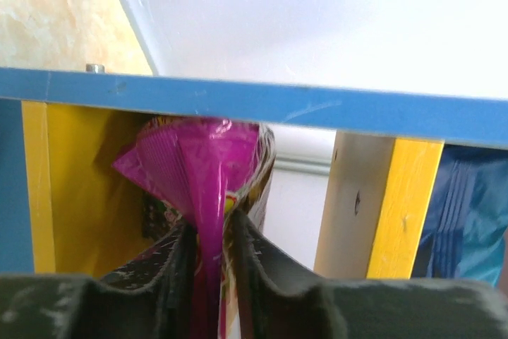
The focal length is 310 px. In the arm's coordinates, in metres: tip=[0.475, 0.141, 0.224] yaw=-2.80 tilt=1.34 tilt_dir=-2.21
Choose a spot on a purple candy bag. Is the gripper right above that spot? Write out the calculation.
Purple candy bag: at (198, 162)
Going straight down, the gripper lands at: (214, 213)
Gap right in the image ≈ -0.028 m
Gap up in the image ≈ 0.033 m
Image right, in the arm's axes = (cos(yaw), sin(yaw)) = (cos(-2.80), sin(-2.80)) = (-0.942, -0.335)
Image up, in the arm's axes = (-sin(yaw), cos(yaw)) = (0.335, -0.942)
Move = gap right · image right + gap up · image up = -0.028 · (-0.942, -0.335) + 0.033 · (0.335, -0.942) = (0.037, -0.022) m
New position = tip + move = (0.475, 0.141) + (0.037, -0.022) = (0.512, 0.119) m
Length of the move = √(0.037² + (-0.022)²) = 0.043 m
Lined up (within 0.02 m)? 0.043 ≥ 0.02, so no
